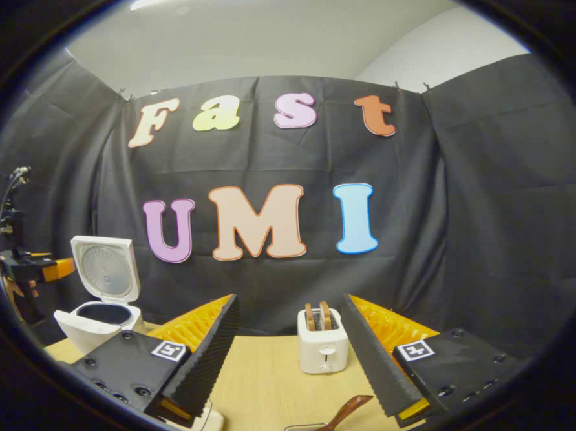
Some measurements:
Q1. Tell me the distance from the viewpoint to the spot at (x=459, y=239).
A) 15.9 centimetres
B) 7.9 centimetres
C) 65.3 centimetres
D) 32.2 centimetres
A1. C)

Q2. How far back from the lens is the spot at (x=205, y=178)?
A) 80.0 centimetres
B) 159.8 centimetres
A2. A)

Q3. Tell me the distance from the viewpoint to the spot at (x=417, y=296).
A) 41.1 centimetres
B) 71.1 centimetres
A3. B)

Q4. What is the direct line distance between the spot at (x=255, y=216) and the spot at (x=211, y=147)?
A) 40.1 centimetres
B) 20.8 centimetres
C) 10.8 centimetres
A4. A)

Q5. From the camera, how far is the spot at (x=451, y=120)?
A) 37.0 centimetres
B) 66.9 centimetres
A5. B)

